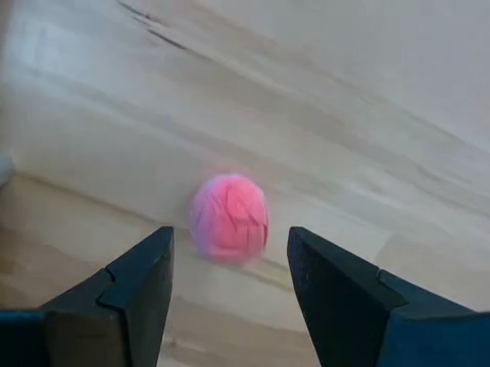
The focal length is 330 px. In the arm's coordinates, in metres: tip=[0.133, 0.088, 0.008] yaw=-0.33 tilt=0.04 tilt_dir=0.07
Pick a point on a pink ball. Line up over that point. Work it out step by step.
Pink ball: pixel (229, 216)
Where the gripper would land: (238, 243)
Offset right in the image ≈ -0.004 m
Offset up in the image ≈ 0.010 m
Image right, in the arm's axes = (cos(yaw), sin(yaw)) = (cos(-0.33), sin(-0.33)) = (0.946, -0.324)
Image up, in the arm's axes = (-sin(yaw), cos(yaw)) = (0.324, 0.946)
Move = offset right · image right + offset up · image up = -0.004 · (0.946, -0.324) + 0.010 · (0.324, 0.946) = (-0.001, 0.011) m
Goal = tip + move = (0.133, 0.088) + (-0.001, 0.011) = (0.132, 0.099) m
Length of the move = √((-0.001)² + 0.011²) = 0.011 m
Lined up to begin with (within 0.02 m)? 0.011 < 0.02, so yes
